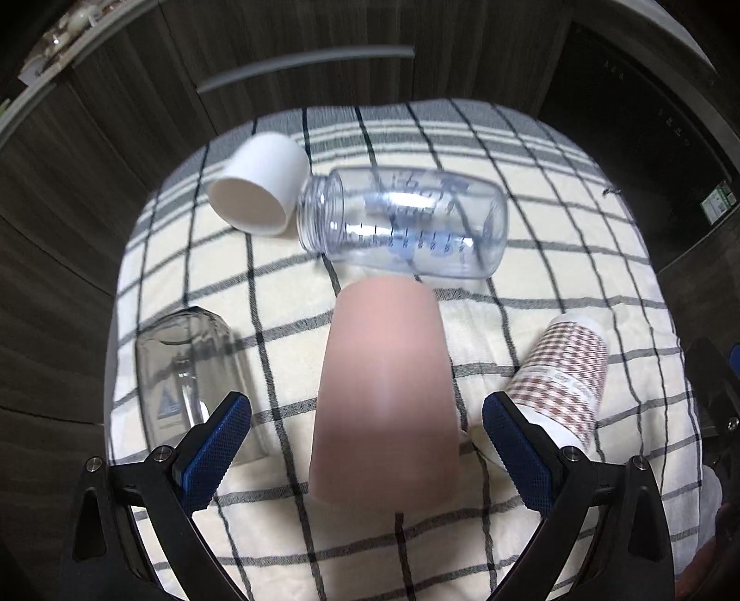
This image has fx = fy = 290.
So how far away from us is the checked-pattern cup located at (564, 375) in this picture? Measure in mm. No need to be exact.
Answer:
119 mm
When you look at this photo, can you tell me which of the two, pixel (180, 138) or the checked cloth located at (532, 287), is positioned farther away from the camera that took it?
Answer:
pixel (180, 138)
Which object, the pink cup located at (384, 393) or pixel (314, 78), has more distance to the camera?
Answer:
pixel (314, 78)
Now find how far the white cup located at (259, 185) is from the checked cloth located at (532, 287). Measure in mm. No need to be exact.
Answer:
212 mm
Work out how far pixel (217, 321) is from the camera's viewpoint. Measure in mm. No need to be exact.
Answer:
158 mm
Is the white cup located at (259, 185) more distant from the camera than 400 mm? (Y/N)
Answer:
N
